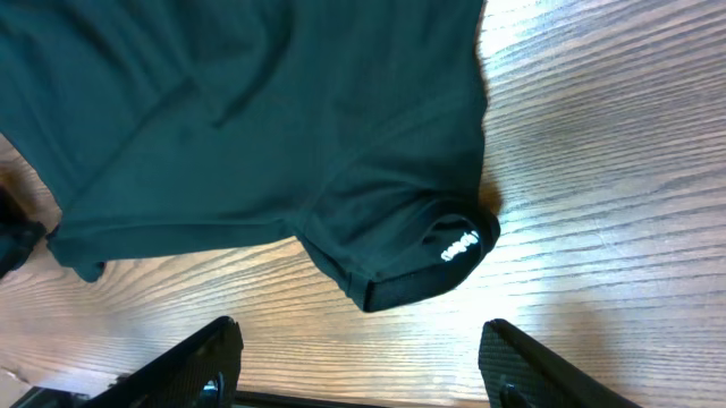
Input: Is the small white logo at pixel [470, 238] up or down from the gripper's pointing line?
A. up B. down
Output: B.
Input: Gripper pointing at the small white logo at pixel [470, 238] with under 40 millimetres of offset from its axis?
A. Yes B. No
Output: B.
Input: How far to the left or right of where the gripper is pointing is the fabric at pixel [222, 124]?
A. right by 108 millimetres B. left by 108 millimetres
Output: B.
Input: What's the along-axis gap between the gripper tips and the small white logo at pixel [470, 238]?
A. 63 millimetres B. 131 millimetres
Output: B.
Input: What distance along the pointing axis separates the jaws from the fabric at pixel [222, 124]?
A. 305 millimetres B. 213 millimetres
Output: B.
